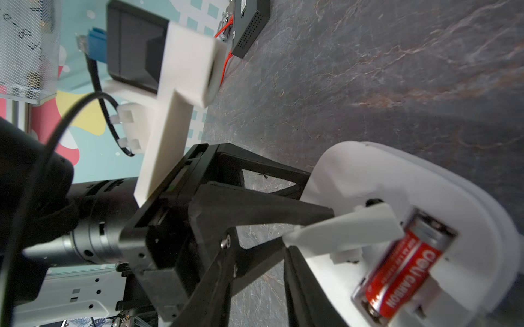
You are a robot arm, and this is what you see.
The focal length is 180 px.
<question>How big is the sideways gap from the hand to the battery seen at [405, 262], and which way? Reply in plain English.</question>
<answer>Lining my fingers up with the battery seen at [405, 262] takes a sideways move of 6.6 cm right.</answer>
